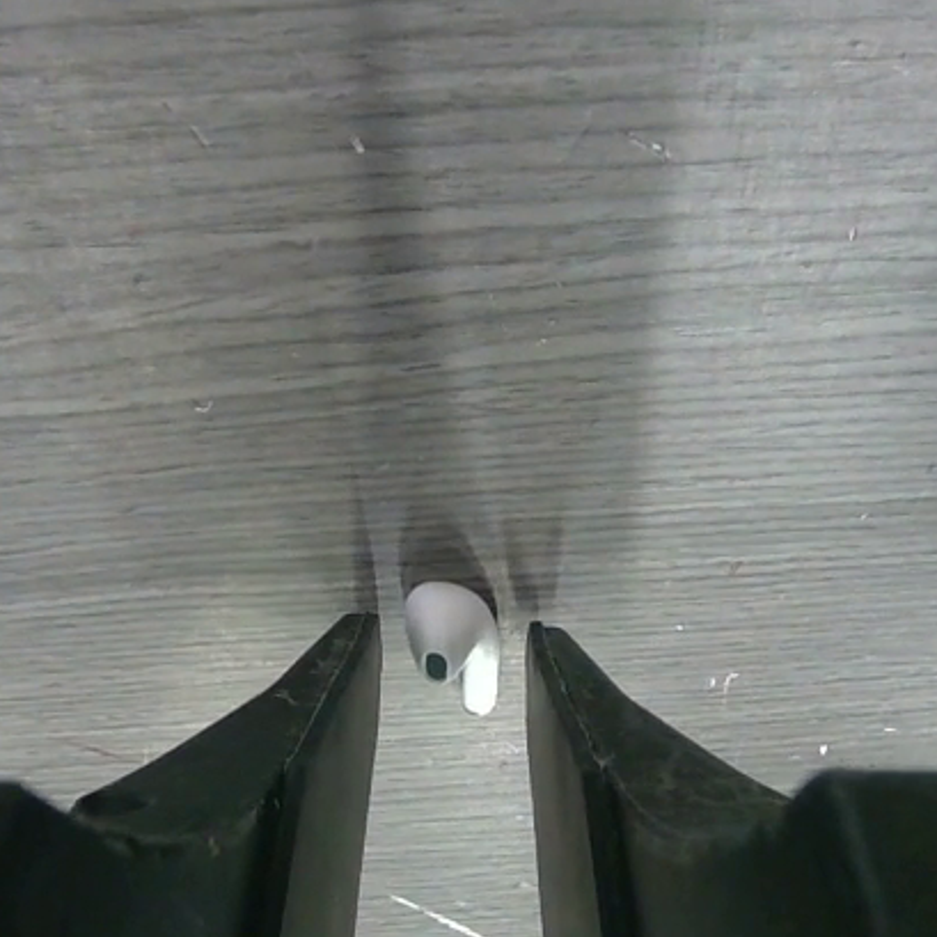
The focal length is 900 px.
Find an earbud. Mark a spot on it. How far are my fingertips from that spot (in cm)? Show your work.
Where the fingertips would meet: pixel (447, 635), depth ≈ 14.9 cm
Earbud: pixel (452, 631), depth ≈ 14.8 cm
Forward = object depth - fingertip depth = 14.8 - 14.9 = -0.1 cm
Right of the fingertips ≈ 0.1 cm
Down from the fingertips ≈ -0.1 cm
Distance = √(forward² + right² + down²) = √((-0.1)² + 0.1² + (-0.1)²) = 0.2 cm
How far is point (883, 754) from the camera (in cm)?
18.5
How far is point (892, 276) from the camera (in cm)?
12.0
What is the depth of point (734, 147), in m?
0.109
